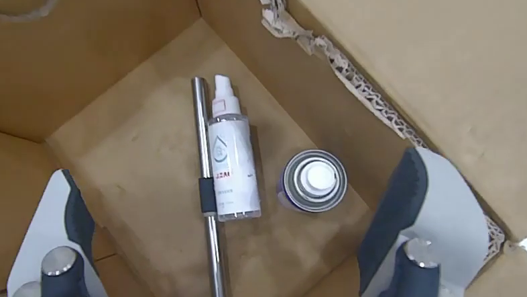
need width of the bottle at pixel x=235, y=175
A) 2.9in
B) 6.0in
C) 1.5in
D) 0.7in
Answer:
C
In the real world, how long is the bottle at pixel x=235, y=175?
A) 2.6in
B) 5.3in
C) 10.9in
D) 22.1in
Answer:
B
For the bottle at pixel x=235, y=175 and the metal can, which is farther from the camera?
A) the metal can
B) the bottle
Answer:
B
